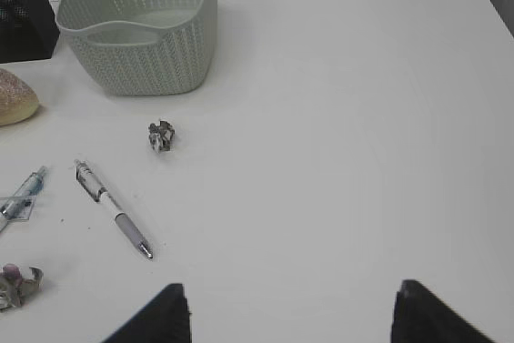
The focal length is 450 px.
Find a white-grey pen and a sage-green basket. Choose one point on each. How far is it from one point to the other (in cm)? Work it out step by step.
White-grey pen: at (87, 179), depth ≈ 43.4 cm
Sage-green basket: at (140, 47), depth ≈ 45.2 cm
Offset in the image plane ≈ 14.1 cm
Depth offset = 45.2 - 43.4 = 1.8 cm
Distance = √(offset in the image plane² + depth offset²) = √(14.1² + 1.8²) = 14.2 cm
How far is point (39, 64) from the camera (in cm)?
56.4
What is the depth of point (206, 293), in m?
0.366
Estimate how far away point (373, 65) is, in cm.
53.6
